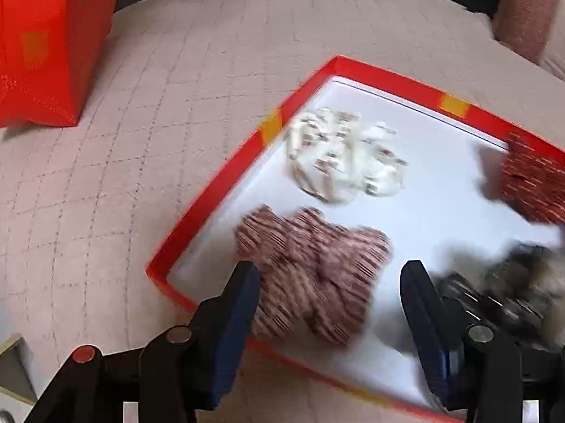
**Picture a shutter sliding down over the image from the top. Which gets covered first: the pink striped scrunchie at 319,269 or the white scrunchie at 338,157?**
the white scrunchie

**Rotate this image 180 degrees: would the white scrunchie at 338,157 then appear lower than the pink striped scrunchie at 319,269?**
yes

